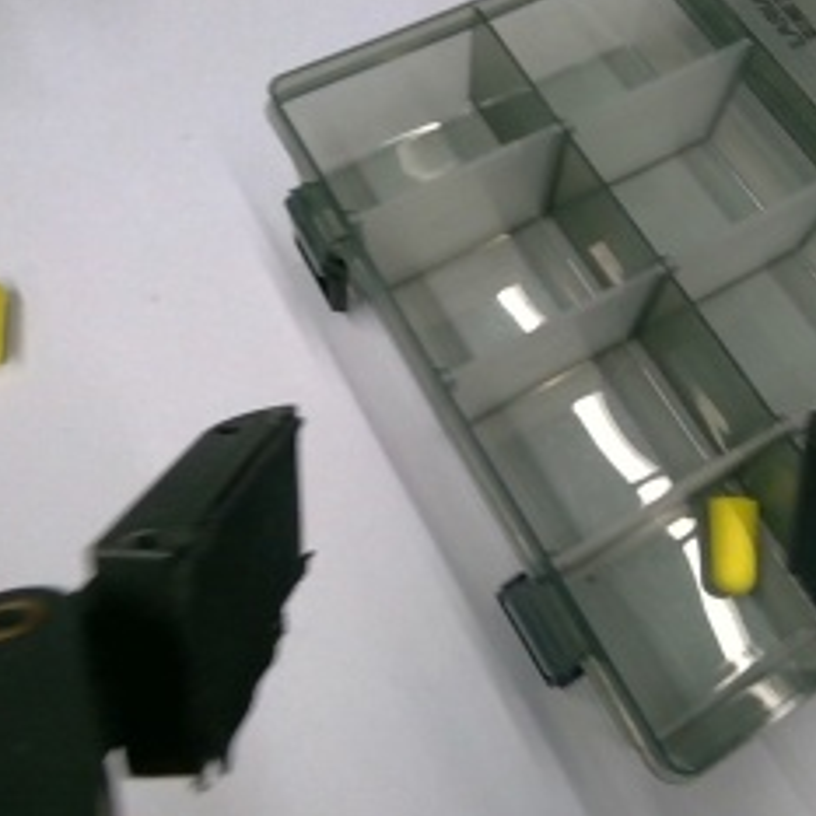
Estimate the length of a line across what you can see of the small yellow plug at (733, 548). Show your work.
True size ≈ 2.4 cm
Opposite edges: (733, 499), (733, 593)
Size in the image = 593 - 499 = 94 px
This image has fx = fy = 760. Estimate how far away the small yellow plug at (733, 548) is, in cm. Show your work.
Distance = focal length · true size / size in the image = 760 · 2.4 / 94 = 19.4 cm
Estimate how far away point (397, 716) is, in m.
0.190
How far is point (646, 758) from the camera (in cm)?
15.4
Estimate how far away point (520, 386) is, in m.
0.211
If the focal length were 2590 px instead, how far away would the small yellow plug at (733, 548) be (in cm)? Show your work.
Distance = focal length · true size / size in the image = 2590 · 2.4 / 94 = 66.1 cm
